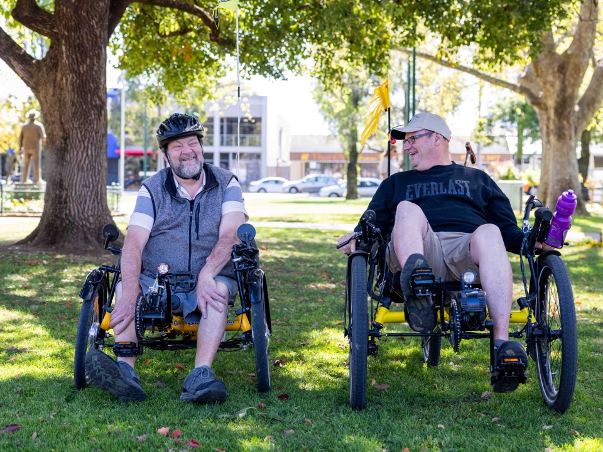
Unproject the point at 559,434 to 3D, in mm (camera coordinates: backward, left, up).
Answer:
(-3261, -1169, -944)

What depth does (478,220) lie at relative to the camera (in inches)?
159

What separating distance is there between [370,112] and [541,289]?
6.99 ft

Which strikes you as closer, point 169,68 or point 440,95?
point 169,68

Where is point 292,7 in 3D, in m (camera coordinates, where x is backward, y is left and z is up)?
(-11.48, 0.15, 3.48)

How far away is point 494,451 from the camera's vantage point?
3044 millimetres

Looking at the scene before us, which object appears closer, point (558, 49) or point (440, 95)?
point (558, 49)

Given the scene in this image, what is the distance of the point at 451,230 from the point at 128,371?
73.4 inches

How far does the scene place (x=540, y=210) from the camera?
352 centimetres

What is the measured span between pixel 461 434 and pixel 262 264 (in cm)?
634

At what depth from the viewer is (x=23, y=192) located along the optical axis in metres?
19.0

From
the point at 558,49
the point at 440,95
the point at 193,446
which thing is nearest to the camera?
the point at 193,446

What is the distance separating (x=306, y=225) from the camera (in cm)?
1677

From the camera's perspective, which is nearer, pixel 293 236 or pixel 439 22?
pixel 439 22

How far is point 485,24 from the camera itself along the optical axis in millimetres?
11255

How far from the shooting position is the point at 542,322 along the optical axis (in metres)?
3.62

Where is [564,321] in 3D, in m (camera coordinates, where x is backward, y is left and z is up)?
(-3.31, -1.21, -0.44)

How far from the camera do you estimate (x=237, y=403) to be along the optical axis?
3.65 metres

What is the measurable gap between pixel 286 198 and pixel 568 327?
34.7 m

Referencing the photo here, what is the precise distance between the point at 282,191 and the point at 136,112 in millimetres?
12144

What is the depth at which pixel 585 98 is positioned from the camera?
1910cm

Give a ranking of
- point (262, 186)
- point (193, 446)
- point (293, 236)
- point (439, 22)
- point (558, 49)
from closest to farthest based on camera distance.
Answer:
point (193, 446)
point (439, 22)
point (293, 236)
point (558, 49)
point (262, 186)

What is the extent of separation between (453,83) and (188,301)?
2822 centimetres
